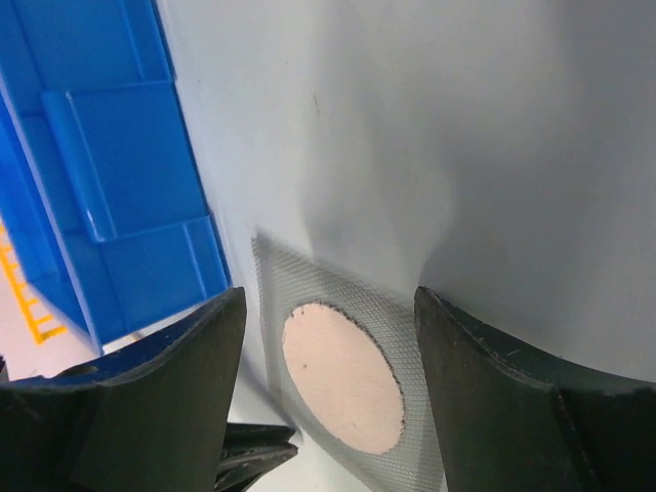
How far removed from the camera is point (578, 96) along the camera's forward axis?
95 millimetres

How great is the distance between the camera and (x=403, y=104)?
5.11 inches

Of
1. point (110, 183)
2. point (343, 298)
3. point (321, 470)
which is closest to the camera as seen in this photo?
point (343, 298)

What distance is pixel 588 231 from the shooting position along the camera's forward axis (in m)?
0.10

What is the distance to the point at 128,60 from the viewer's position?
21.5 cm

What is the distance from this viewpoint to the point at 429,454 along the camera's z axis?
175 millimetres

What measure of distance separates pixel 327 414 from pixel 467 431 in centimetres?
15.0

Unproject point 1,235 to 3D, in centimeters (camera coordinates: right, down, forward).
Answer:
(-55.7, -2.3, 66.6)

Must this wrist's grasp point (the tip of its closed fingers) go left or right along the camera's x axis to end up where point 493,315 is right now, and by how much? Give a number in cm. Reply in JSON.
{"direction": "right", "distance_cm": 5.4}

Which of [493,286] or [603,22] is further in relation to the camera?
[493,286]

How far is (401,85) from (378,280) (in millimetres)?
74

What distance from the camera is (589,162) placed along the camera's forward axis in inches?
3.83

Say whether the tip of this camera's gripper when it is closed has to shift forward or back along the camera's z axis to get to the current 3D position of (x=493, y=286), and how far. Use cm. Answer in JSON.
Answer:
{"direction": "back", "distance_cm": 2.3}

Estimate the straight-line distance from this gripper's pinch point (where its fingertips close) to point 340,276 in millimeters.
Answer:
32

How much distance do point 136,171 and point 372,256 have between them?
0.14 m

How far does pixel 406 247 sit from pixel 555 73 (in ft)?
0.23

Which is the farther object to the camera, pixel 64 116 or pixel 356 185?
pixel 64 116

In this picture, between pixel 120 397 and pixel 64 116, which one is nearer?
pixel 120 397

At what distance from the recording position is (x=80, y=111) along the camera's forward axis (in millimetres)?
197

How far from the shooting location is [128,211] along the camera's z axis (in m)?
0.21

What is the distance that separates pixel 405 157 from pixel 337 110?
3.5 centimetres

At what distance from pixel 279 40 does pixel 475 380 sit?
5.77 inches

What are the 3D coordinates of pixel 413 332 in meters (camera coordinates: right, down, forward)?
(0.032, 0.033, 0.159)

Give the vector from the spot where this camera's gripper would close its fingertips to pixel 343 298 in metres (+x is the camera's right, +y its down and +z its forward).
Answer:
(0.006, 0.006, 0.034)

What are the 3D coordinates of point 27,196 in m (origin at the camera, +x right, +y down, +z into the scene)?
(-0.348, -0.060, 0.451)

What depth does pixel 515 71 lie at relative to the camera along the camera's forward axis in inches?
4.06

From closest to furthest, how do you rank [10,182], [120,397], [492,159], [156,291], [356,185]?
1. [120,397]
2. [492,159]
3. [356,185]
4. [156,291]
5. [10,182]
